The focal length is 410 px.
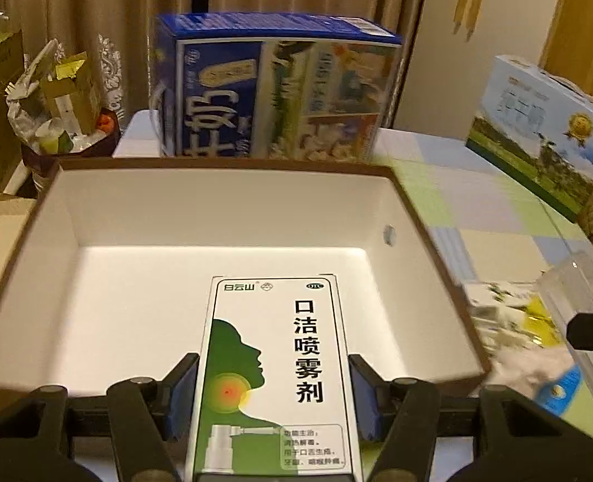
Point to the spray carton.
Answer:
(270, 376)

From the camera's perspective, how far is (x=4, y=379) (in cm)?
22.0

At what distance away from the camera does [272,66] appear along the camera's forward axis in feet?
1.35

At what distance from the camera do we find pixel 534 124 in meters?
0.64

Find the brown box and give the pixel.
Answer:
[229, 265]

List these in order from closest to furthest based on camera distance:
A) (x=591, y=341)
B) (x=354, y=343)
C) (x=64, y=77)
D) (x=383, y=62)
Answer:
(x=591, y=341) < (x=354, y=343) < (x=383, y=62) < (x=64, y=77)

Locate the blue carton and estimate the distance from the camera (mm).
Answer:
[273, 94], 439 mm

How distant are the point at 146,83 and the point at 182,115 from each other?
4.262ft

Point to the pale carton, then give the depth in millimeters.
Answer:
(545, 133), 626 millimeters

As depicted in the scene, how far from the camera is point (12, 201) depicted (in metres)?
0.88

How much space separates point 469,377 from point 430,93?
1.25 m

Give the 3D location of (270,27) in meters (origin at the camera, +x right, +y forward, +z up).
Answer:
(-0.025, 0.387, 0.221)

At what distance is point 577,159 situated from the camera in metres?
0.59

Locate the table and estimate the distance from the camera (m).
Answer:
(506, 221), 0.600 m

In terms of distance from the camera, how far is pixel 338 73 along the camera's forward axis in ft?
1.49

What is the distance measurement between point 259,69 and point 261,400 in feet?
1.23

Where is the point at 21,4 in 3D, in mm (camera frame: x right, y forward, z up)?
(-1091, 1189, 983)

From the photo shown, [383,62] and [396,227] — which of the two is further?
[383,62]

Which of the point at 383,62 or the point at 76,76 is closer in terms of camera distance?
the point at 383,62

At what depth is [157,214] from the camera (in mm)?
413

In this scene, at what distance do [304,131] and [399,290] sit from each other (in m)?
0.23

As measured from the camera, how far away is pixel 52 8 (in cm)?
121.9
